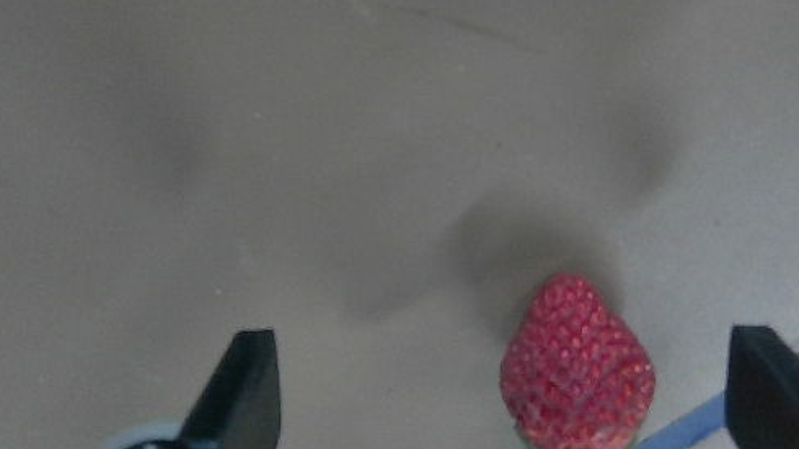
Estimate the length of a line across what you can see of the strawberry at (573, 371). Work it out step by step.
True size ≈ 3.0 cm
Opposite edges: (514, 339), (646, 411)
Apparent size = sqrt((646 - 514)^2 + (411 - 339)^2) = 150 px
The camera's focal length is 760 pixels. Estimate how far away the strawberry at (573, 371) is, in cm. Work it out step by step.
Distance = focal length * true size / apparent size = 760 * 3.0 / 150 = 15.2 cm
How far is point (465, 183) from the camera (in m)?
0.154
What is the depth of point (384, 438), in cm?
19.3
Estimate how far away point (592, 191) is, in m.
0.154
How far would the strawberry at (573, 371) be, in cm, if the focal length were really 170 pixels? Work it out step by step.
Distance = focal length * true size / apparent size = 170 * 3.0 / 150 = 3.4 cm
